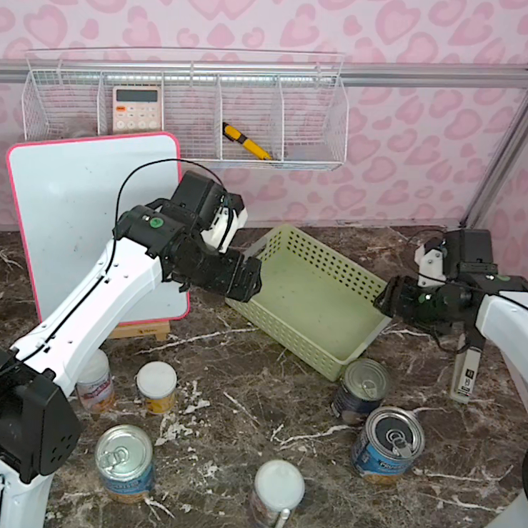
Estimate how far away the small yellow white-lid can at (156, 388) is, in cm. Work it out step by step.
Real span ≈ 9.1 cm
Opposite edges: (156, 361), (156, 414)
Span in the image = 414 − 361 = 53 px
Focal length ≈ 540 px
Depth = focal length × real span ÷ span in the image = 540 × 9.1 ÷ 53 = 92.7 cm
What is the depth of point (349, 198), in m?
1.23
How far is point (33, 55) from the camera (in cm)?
96.3
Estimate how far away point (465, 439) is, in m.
0.91
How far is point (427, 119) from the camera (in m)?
1.07
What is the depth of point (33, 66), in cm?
94.1
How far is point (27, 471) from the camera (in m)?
0.54
